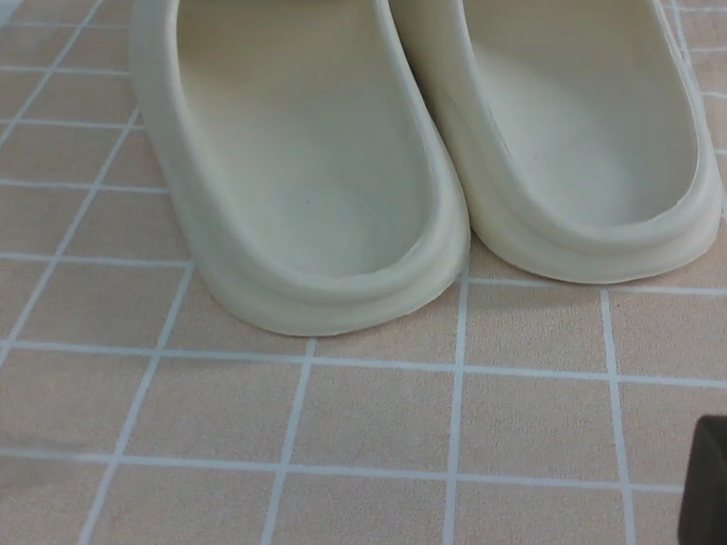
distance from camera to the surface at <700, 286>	29.8 cm
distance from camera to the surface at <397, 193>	31.5 cm
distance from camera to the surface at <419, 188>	30.7 cm
